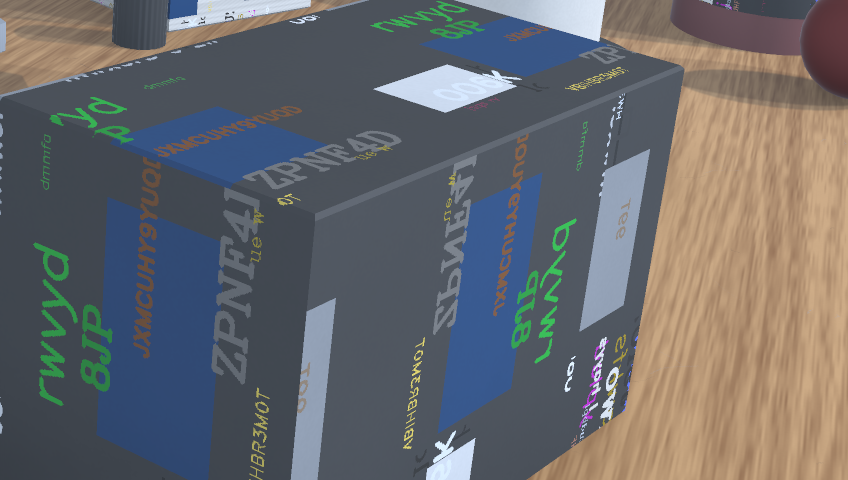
Prompt: Is the spot at (x=103, y=358) less than 6 in from the camera?
(A) Yes
(B) No
Response: (B)

Prompt: Is the spot at (x=195, y=277) less than 9 in from the camera?
(A) No
(B) Yes
Response: (A)

Prompt: Is the spot at (x=450, y=467) less than 6.1 in from the camera?
(A) Yes
(B) No
Response: (B)

